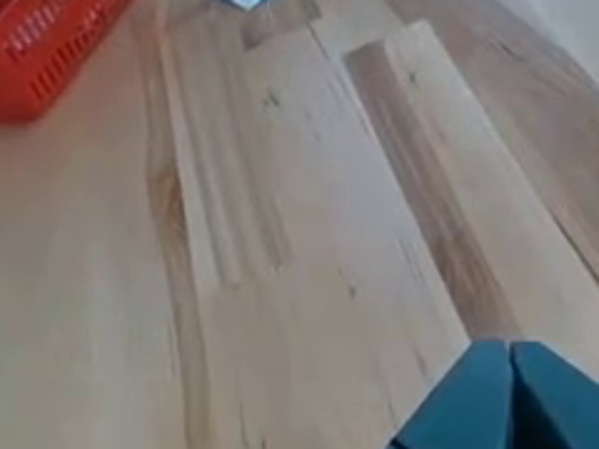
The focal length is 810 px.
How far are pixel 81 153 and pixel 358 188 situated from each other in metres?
0.164

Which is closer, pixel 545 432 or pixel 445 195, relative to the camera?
pixel 545 432

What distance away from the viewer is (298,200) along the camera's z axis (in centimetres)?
33.4

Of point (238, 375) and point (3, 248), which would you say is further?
point (3, 248)

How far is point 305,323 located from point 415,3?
188 millimetres

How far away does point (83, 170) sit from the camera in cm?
41.2

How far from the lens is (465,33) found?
1.195 ft

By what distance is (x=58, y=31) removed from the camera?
46.3cm

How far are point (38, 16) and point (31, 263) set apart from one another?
14.5 centimetres

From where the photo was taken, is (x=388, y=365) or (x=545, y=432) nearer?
(x=545, y=432)

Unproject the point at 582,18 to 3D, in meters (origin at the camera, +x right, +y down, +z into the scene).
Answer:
(0.123, -0.090, 0.339)

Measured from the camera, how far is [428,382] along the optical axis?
0.251 meters

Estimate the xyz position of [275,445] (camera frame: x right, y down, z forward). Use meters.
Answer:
(-0.007, 0.070, 0.260)

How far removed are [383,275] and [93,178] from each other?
0.572 ft

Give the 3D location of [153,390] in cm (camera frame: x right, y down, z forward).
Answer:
(-5.0, 5.9, 29.7)

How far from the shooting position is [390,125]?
342 millimetres

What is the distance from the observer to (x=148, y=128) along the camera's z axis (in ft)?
1.362

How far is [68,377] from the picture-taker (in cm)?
32.0

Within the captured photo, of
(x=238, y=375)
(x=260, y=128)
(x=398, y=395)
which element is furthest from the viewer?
(x=260, y=128)

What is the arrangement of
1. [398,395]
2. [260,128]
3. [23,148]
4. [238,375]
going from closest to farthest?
[398,395] < [238,375] < [260,128] < [23,148]

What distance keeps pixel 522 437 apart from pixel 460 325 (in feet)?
0.589

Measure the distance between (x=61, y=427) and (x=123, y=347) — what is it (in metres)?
0.035

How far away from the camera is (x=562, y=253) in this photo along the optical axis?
0.858 feet
